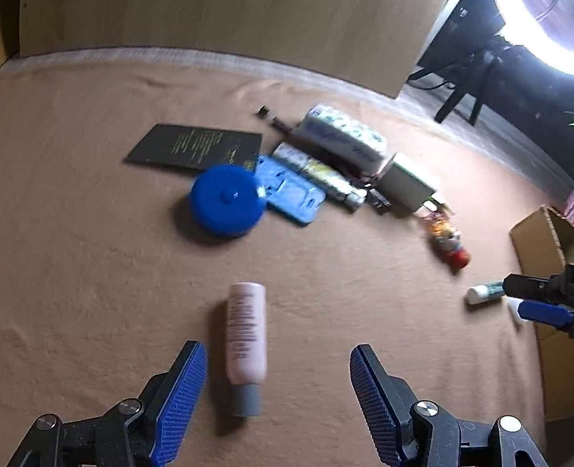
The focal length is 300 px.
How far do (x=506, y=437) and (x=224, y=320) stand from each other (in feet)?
0.491

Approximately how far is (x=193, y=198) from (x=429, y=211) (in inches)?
8.65

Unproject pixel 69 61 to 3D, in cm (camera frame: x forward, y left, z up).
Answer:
(25.4, 26.0, 22.1)

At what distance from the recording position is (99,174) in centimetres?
18.9

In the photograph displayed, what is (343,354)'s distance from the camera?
0.176 metres

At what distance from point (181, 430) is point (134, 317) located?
91 mm

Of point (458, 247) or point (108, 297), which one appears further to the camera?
point (458, 247)

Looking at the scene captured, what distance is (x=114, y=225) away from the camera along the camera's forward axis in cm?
17.3

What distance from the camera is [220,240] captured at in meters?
0.192

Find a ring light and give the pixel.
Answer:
(567, 6)

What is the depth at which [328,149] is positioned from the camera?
248mm

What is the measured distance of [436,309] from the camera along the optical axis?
0.711 feet

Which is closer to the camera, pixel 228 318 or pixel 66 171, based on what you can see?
pixel 228 318

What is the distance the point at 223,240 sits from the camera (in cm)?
19.2

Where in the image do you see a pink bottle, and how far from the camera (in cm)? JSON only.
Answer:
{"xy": [246, 331], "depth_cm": 14.9}

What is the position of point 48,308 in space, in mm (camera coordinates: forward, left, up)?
(133, 140, -40)

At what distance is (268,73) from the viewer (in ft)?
1.070

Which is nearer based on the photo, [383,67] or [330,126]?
[330,126]

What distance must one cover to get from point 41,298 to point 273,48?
359 millimetres
